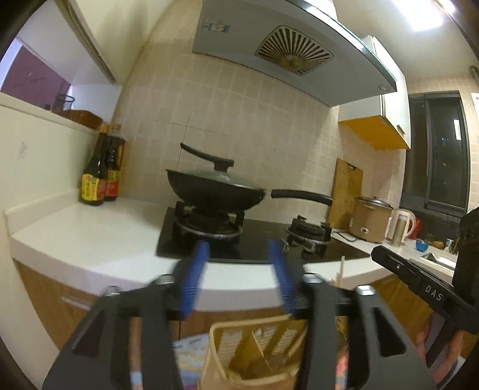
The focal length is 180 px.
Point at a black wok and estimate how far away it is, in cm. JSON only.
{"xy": [217, 190], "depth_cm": 44.5}
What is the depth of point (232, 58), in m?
0.733
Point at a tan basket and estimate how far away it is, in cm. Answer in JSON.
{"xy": [250, 354], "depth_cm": 15.7}
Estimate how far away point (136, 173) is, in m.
0.722
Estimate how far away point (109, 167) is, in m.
0.538
